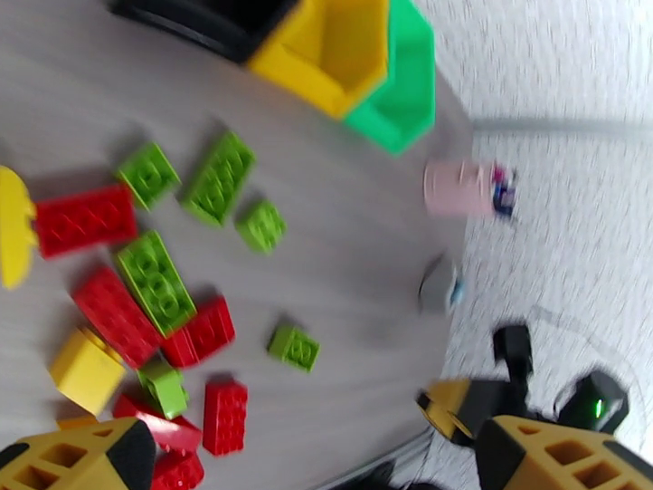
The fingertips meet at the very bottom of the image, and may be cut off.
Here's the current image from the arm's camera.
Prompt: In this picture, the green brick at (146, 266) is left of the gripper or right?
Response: left

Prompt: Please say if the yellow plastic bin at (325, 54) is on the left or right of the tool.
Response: right

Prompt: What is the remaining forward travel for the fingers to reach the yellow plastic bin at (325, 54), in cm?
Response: 35.8

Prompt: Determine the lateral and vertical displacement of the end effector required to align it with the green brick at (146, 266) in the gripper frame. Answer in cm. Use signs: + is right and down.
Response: (-10.3, 2.2)

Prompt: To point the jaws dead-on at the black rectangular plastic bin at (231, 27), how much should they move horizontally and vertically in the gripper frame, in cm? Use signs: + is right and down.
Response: (-5.1, -13.0)

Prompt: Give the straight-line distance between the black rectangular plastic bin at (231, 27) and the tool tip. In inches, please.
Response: 10.2

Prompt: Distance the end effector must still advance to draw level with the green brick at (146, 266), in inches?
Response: 5.9

